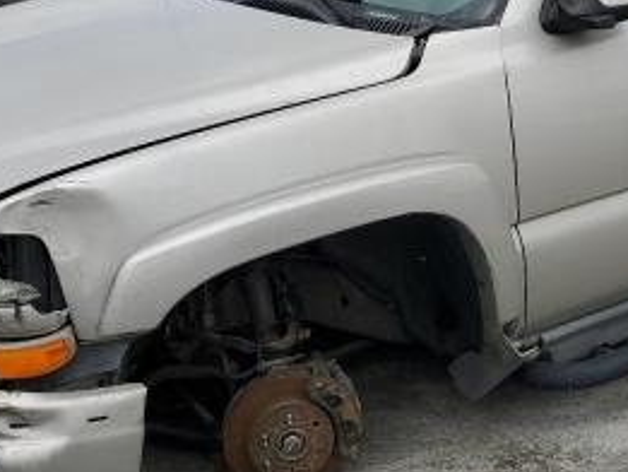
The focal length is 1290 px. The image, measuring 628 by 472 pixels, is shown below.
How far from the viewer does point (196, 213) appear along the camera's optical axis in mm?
2801

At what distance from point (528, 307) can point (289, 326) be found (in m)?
0.62

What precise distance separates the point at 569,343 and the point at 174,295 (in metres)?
1.23

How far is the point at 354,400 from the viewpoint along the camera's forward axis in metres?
3.42

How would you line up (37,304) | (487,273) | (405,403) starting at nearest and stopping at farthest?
(37,304), (487,273), (405,403)

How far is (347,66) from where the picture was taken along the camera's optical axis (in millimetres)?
3056

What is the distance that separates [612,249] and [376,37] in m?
0.89

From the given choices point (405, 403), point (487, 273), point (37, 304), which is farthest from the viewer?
point (405, 403)

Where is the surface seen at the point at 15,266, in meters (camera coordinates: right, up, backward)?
(-0.61, -0.06, -2.73)

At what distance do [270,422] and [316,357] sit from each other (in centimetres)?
21

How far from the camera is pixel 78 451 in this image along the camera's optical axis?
2.81 metres

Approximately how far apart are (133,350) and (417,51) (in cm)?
97

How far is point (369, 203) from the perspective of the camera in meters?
2.99

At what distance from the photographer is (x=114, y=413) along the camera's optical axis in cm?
282

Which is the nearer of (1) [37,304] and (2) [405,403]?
(1) [37,304]

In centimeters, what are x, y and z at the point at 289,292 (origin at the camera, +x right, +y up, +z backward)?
(-6, -14, -334)

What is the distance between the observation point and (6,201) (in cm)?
268

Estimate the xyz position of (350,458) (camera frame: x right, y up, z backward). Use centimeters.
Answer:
(10, -59, -350)

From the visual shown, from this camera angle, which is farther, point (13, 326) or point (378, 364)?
point (378, 364)

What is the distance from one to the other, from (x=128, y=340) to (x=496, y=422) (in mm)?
1394

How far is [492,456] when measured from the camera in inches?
142

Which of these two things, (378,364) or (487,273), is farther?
(378,364)

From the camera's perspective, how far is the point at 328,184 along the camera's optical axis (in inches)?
116
